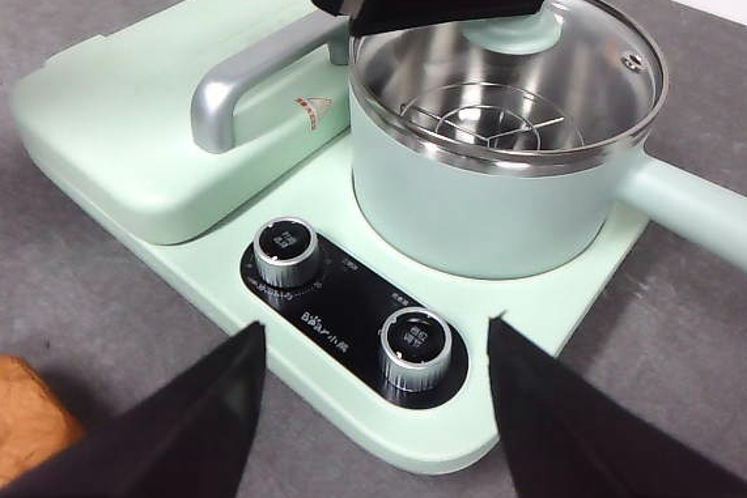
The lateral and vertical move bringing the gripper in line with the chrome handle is 8 cm to the left and 2 cm up.
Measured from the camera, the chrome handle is 31 cm away.
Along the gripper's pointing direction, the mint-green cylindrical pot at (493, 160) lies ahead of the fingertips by 14 cm.
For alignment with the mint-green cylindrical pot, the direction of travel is right.
